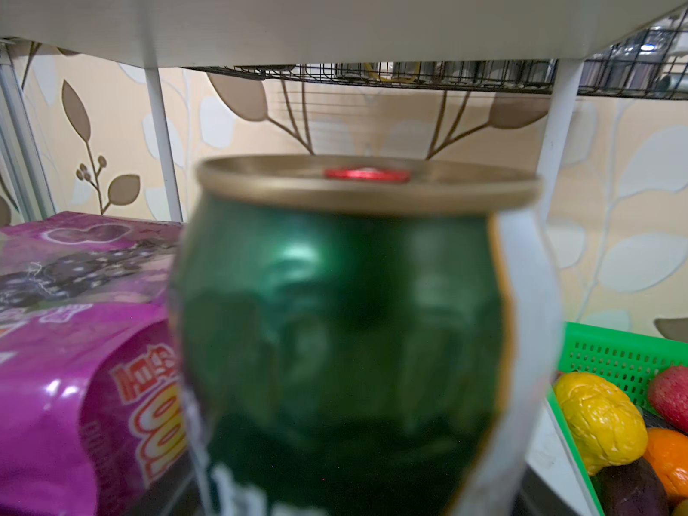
To pan the camera from the yellow toy fruit at (603,418) toward the purple snack packet at (56,425), which way should it not turn, right or left? right
A curtain drawn sideways across the camera's view hides the yellow toy fruit at (603,418) sooner than the purple snack packet at (56,425). Was it drawn from the left or right? right
If the true camera distance of the purple snack packet at (56,425) were mistakenly recorded as the distance of the yellow toy fruit at (603,418), would the recorded value for the yellow toy fruit at (603,418) be too high or too low? too low
For the purple snack packet at (56,425) and the yellow toy fruit at (603,418) to be equally far from the camera by moving only the yellow toy fruit at (603,418), should the yellow toy fruit at (603,418) go toward the camera or away from the camera? toward the camera
